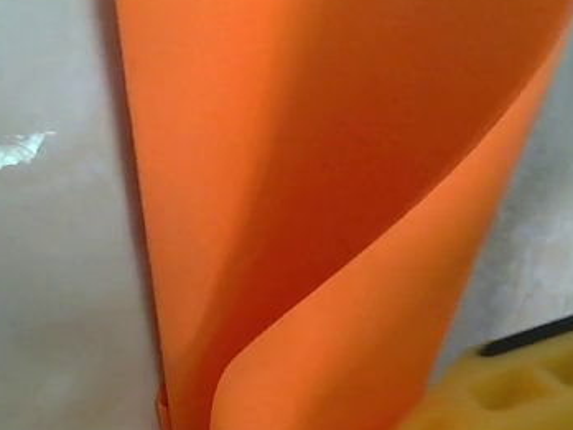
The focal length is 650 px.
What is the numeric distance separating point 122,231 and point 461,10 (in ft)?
0.200

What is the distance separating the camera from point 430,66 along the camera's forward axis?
10.1 cm

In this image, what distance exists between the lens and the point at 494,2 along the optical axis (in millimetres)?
103

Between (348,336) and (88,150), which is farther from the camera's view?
(348,336)

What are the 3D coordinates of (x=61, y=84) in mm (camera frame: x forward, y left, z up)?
(71, 25, 14)

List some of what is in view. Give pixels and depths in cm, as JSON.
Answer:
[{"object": "paper", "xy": [349, 200], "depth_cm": 9.6}]

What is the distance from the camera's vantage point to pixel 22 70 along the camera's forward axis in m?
0.067

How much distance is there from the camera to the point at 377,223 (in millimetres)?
96

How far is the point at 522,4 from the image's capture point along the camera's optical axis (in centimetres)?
10.4

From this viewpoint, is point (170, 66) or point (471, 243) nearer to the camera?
point (170, 66)

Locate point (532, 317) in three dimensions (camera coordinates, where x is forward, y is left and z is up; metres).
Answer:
(0.196, -0.071, -0.030)

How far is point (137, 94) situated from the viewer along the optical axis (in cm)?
7.8

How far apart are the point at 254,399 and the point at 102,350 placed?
0.078 feet

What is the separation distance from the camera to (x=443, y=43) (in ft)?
0.332

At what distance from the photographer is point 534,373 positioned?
95 mm

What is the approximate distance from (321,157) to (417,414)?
4.0 cm

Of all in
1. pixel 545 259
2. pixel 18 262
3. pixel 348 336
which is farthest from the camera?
pixel 545 259
